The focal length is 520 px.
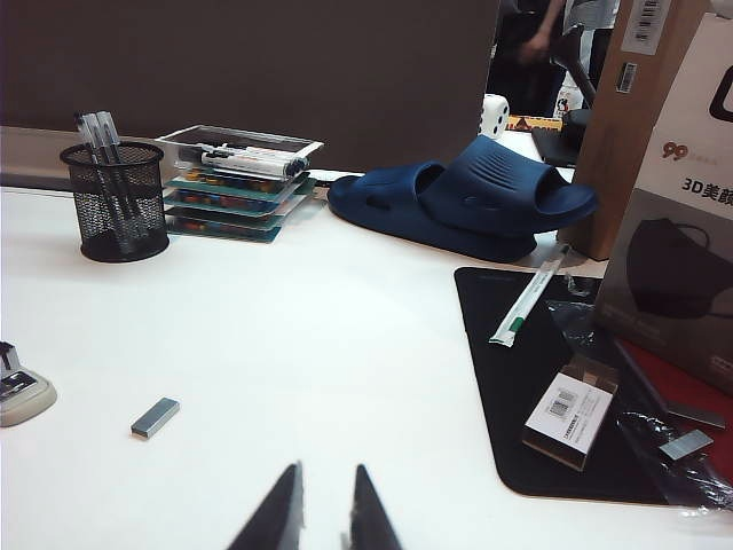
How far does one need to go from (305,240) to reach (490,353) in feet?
0.89

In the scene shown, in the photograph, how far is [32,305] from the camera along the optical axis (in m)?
0.43

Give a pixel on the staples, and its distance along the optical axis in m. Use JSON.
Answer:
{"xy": [155, 417], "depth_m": 0.325}

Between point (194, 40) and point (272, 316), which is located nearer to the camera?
point (272, 316)

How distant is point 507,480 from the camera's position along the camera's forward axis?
0.30 m

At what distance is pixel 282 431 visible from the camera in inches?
12.90

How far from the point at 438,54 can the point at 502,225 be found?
0.29 metres

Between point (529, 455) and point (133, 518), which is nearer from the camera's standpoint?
point (133, 518)

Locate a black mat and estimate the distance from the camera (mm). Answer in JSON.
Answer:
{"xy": [504, 377], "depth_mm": 387}

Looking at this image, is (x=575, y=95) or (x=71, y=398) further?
(x=575, y=95)

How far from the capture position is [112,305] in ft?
1.45

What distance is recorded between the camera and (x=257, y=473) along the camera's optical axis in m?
0.30

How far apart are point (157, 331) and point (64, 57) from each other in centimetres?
53.3

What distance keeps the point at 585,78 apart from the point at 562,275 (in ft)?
0.92

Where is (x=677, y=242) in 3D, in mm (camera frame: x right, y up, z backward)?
(221, 22, -380)

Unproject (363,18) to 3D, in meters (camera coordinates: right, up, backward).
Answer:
(-0.012, 0.334, -0.686)

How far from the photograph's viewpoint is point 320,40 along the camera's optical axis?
0.70m

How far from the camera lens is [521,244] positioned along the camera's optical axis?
0.58 meters

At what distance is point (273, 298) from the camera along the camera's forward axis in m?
0.47
